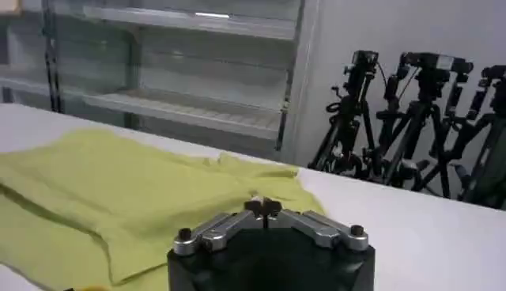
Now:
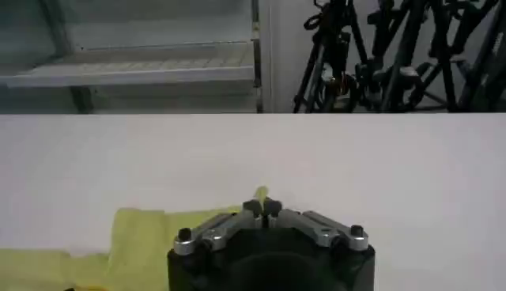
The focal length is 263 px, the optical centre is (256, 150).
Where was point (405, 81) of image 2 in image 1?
[405, 171]
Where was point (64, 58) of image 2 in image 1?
[129, 91]
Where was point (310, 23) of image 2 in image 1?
[331, 107]
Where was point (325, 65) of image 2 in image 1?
[339, 142]
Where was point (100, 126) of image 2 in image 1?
[161, 144]
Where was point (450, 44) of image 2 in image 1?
[447, 149]
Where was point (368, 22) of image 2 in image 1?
[377, 117]
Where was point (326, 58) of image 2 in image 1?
[339, 137]
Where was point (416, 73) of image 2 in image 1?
[415, 167]
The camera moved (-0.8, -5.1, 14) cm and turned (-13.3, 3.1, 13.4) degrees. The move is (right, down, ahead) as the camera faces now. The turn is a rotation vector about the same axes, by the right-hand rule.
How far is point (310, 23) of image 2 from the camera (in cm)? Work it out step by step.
Same point in image 1: (331, 107)
Lens distortion: small
With the camera's turn undone = (331, 107) rotated by (13.3, -3.1, -13.4) degrees = (301, 26)
Shift in x = 301 − 310 = -9 px, too small to triangulate
Depth ≈ 100.6 cm
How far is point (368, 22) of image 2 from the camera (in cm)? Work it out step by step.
Same point in image 1: (377, 117)
Lens distortion: small
With the camera's turn undone = (377, 117) rotated by (13.3, -3.1, -13.4) degrees = (349, 26)
Shift in x = 349 − 368 = -19 px
Pixels from centre = 349 − 256 = 93 px
Depth = (focal length × move right − pixels from centre × move ahead) / shift = (263 × (-0.8) − 93 × 14) / (-19) = (-210.4 − 1302) / (-19) = -1512.4 / (-19) = 79.6 cm
